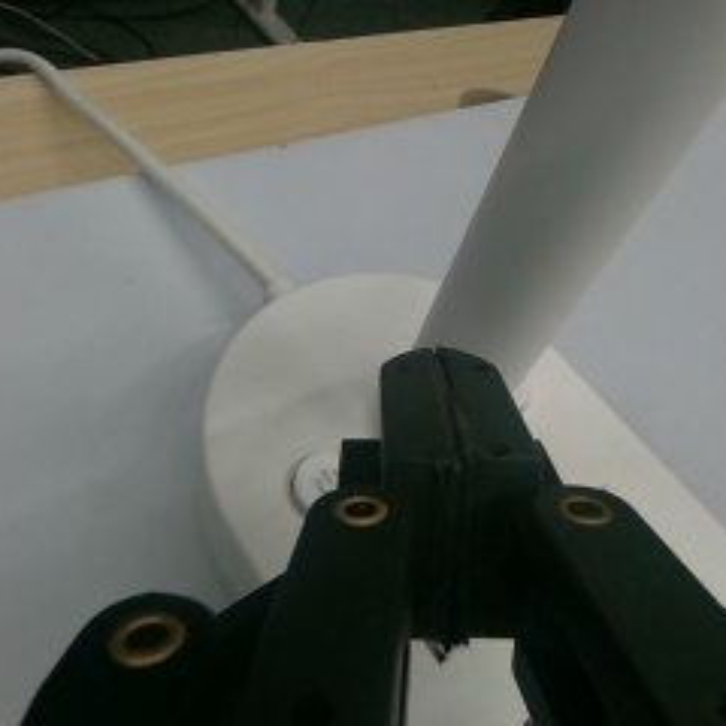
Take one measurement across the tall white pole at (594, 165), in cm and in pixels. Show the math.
True span ~ 2.0 cm
Endpoints: (524, 114), (645, 201)
Apparent span = sqrt((645 - 524)**2 + (201 - 114)**2) = 149 px
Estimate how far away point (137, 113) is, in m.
0.274
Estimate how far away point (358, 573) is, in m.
0.062
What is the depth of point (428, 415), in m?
0.087
